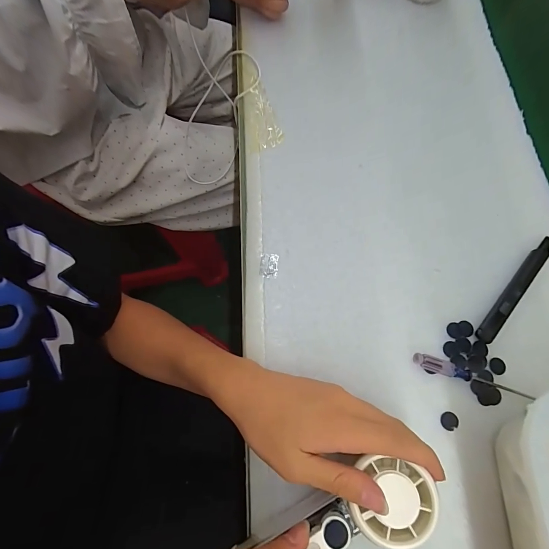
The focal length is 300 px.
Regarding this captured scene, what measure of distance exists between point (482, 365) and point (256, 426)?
21.7cm

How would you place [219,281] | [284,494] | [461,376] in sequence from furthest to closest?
[219,281]
[461,376]
[284,494]

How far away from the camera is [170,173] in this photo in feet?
1.594

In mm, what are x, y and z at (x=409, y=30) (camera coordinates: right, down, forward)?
(203, -368, 459)

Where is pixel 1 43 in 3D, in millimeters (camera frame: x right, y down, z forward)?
(-271, -229, 303)

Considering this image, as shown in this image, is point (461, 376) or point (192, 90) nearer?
point (461, 376)

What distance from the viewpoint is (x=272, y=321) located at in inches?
11.22

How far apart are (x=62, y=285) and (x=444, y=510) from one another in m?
0.372

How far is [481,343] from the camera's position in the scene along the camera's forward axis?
0.937 feet

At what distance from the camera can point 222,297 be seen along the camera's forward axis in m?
1.075

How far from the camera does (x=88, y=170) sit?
456mm

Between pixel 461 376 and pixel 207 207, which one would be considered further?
pixel 207 207

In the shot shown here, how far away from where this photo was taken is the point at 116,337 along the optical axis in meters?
0.322

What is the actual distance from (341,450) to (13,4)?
48.3 cm

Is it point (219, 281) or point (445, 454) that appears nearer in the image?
point (445, 454)

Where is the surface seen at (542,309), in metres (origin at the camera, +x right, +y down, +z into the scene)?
(0.259, 0.034, 0.294)

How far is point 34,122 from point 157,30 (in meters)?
0.304

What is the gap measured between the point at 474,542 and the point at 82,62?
23.22 inches

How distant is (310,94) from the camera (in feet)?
1.845

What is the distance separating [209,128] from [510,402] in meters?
0.549

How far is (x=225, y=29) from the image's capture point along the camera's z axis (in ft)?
1.965

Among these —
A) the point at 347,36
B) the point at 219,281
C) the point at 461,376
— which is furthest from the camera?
the point at 219,281

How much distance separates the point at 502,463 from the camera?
24.1 cm
